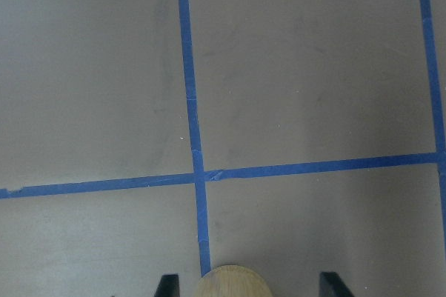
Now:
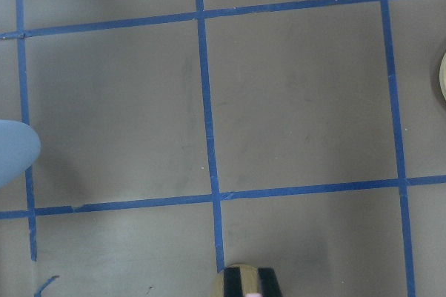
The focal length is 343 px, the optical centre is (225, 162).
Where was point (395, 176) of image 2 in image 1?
[433, 149]
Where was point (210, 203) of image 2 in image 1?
[192, 185]
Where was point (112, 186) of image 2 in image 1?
[61, 162]
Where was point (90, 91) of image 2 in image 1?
[34, 37]
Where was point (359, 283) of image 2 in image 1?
[387, 289]
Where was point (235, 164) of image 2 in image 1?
[224, 134]
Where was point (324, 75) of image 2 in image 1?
[341, 18]
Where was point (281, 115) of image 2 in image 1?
[284, 69]
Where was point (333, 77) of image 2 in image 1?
[352, 20]
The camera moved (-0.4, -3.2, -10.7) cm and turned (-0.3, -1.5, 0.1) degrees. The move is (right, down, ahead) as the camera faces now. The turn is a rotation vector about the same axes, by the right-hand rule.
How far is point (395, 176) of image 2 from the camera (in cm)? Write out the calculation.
Match in image 1: (433, 149)
Lens distortion: small
With the camera's turn undone = (433, 149) rotated by (0.3, 1.5, -0.1) degrees = (446, 147)
Parallax in x = 446 - 395 = 51 px
Pixels from centre = 446 - 225 = 221 px
Depth = (focal length × move right - pixels from centre × move ahead) / parallax = (343 × (-0.4) - 221 × (-10.7)) / 51 = (-137.2 - (-2364.7)) / 51 = 2227.5 / 51 = 43.7 cm
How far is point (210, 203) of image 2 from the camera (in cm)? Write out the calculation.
Match in image 1: (192, 185)
Lens distortion: small
With the camera's turn undone = (192, 185) rotated by (0.3, 1.5, -0.1) degrees = (201, 183)
Parallax in y = 183 - 203 = -20 px
Pixels from centre = 183 - 162 = 21 px
Depth = (focal length × move down - pixels from centre × move ahead) / parallax = (343 × (-3.2) - 21 × (-10.7)) / (-20) = (-1097.6 - (-224.7)) / (-20) = -872.9 / (-20) = 43.6 cm
